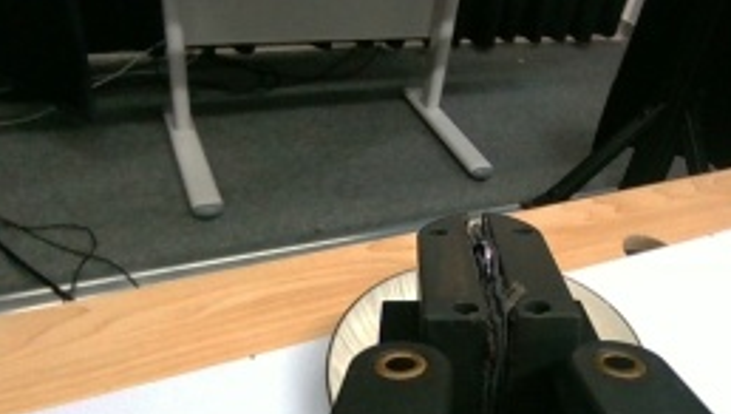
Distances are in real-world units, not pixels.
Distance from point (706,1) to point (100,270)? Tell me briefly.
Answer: roughly 139 centimetres
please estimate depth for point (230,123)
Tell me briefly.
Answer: About 178 centimetres from the camera.
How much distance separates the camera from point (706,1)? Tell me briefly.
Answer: Close to 129 centimetres.
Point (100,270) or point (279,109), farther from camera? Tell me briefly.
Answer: My answer is point (279,109).
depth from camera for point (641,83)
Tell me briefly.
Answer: It's about 151 centimetres away.
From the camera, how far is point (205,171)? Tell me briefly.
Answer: About 151 centimetres from the camera.
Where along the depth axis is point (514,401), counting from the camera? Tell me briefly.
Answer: I'd say 8 centimetres.
